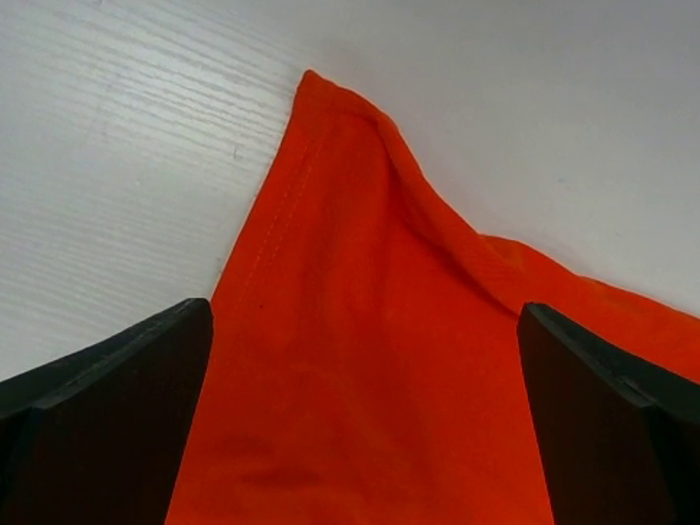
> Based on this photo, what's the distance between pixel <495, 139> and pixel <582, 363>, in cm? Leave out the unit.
19.3
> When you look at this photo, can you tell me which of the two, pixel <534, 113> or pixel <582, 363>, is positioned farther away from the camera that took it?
pixel <534, 113>
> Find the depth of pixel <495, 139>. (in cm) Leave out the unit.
27.3
